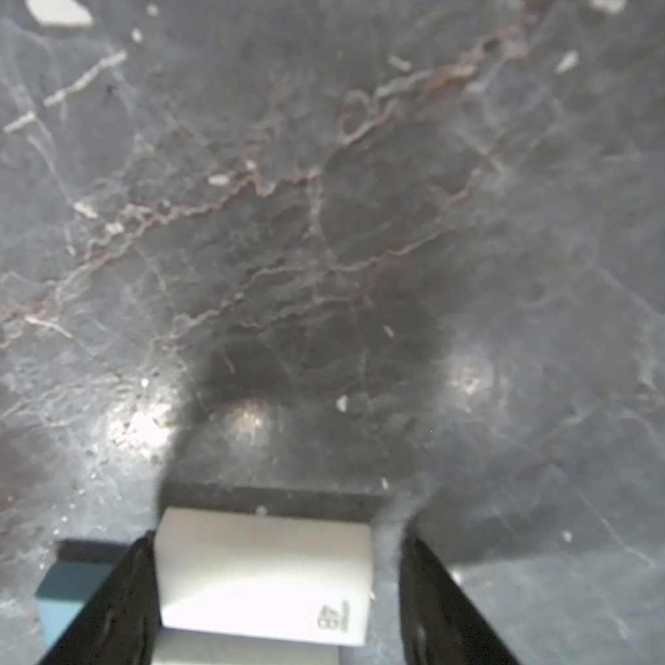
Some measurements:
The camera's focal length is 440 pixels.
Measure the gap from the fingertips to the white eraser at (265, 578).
roughly 0.7 cm
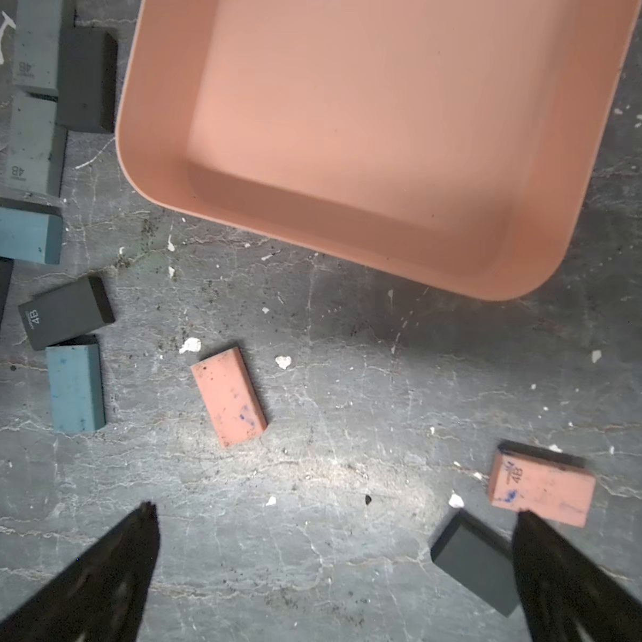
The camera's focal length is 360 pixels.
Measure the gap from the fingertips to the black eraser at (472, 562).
roughly 12.5 cm
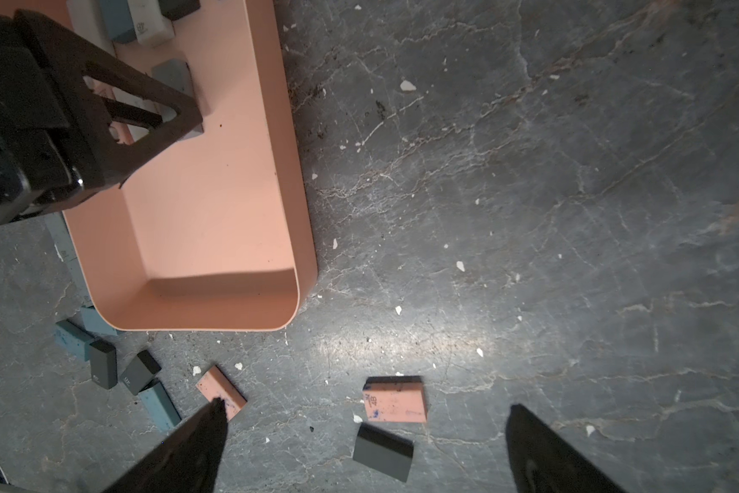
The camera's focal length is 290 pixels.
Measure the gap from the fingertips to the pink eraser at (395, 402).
roughly 12.3 cm
